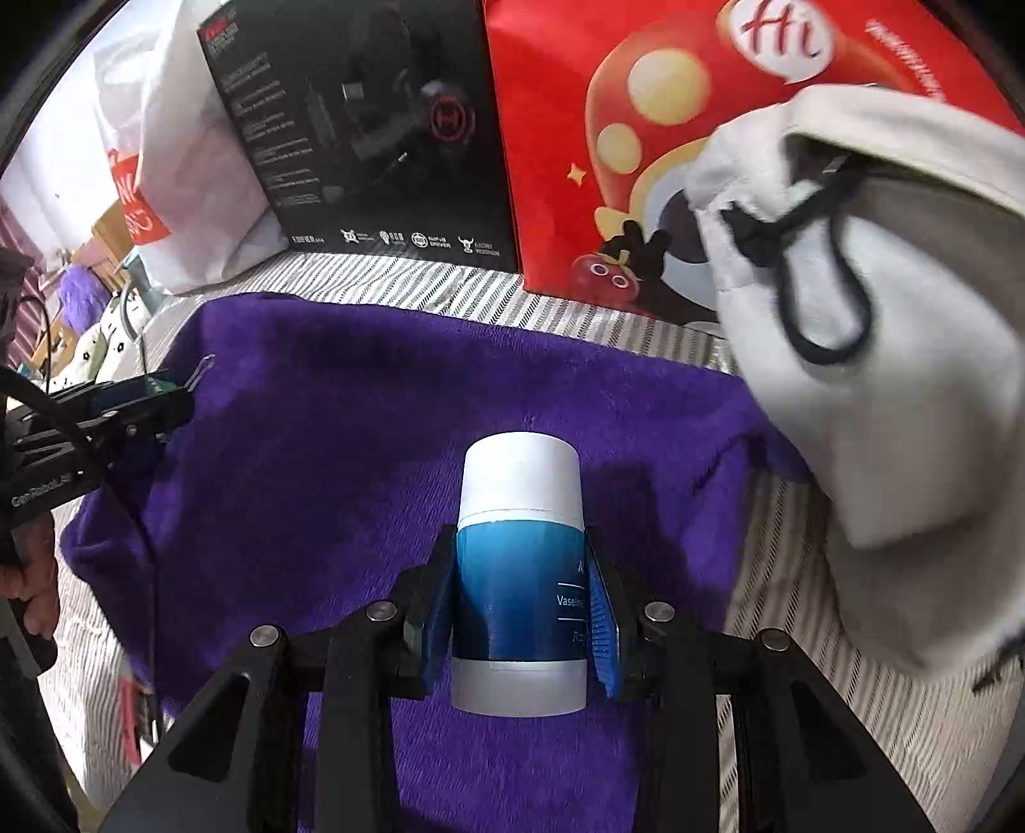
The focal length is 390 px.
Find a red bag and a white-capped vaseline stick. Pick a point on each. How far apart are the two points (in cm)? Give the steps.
Red bag: pixel (640, 128), depth ~ 10.1 cm
White-capped vaseline stick: pixel (519, 577), depth ~ 8.8 cm
Offset in the image plane ~ 14.5 cm
Depth offset = 10.1 - 8.8 = 1.3 cm
Total distance = sqrt(offset in the image plane**2 + depth offset**2) = sqrt(14.5**2 + 1.3**2) = 14.6 cm
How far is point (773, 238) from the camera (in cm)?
6.7
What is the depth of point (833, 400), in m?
0.066
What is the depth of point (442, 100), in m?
0.130
